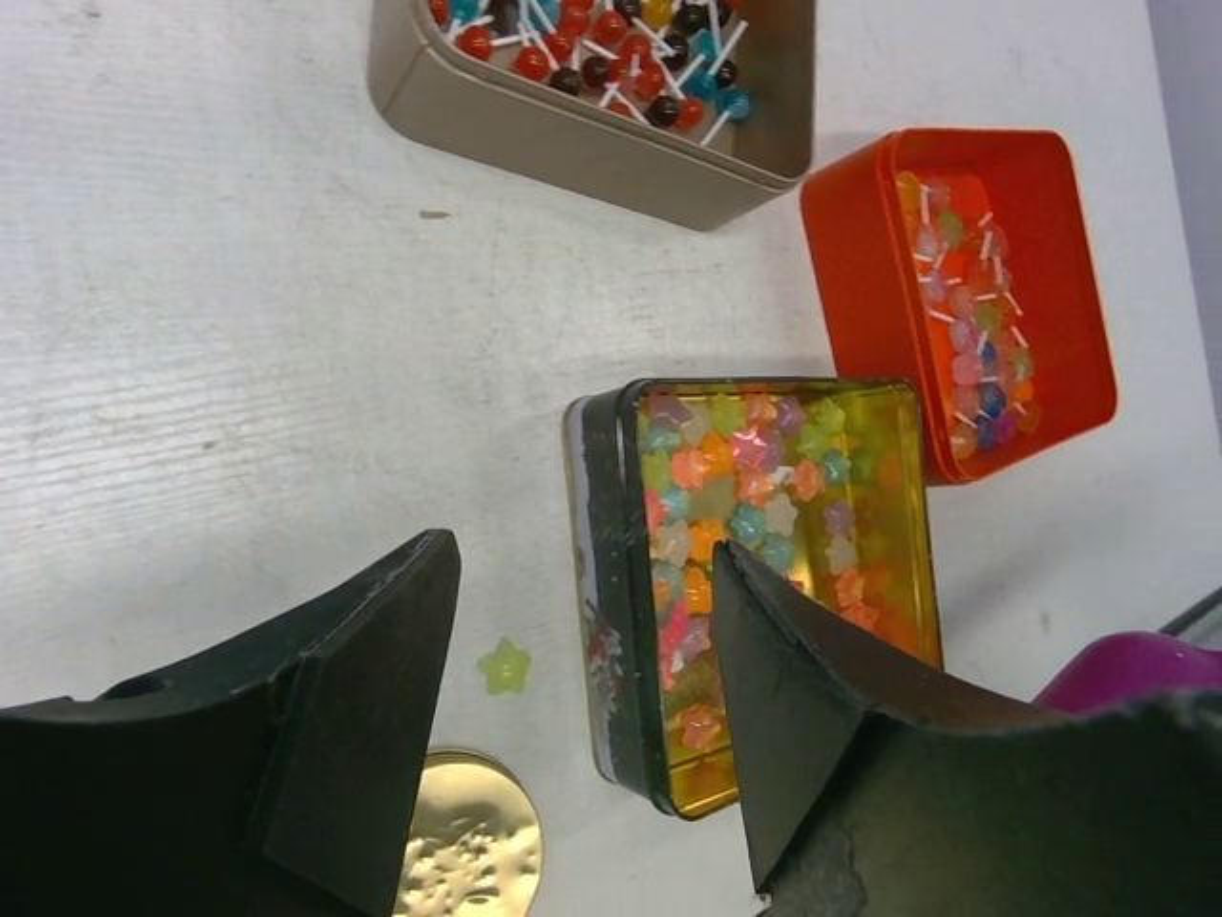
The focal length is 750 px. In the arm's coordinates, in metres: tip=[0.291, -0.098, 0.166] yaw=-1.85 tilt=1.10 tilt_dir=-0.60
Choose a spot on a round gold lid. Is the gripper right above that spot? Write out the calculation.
Round gold lid: pixel (472, 860)
Spot straight below the gripper: (380, 551)
Error right in the picture ~ 0.037 m
Error up in the picture ~ -0.115 m
Picture right, in the arm's axes = (cos(yaw), sin(yaw)) = (cos(-1.85), sin(-1.85)) = (-0.276, -0.961)
Picture up, in the arm's axes = (-sin(yaw), cos(yaw)) = (0.961, -0.276)
Move = error right * picture right + error up * picture up = 0.037 * (-0.276, -0.961) + (-0.115) * (0.961, -0.276) = (-0.121, -0.004) m
Target = tip + move = (0.291, -0.098) + (-0.121, -0.004) = (0.170, -0.102) m
Distance to move = sqrt((-0.121)**2 + (-0.004)**2) = 0.121 m
Lined up (within 0.02 m)? 0.121 >= 0.02, so no
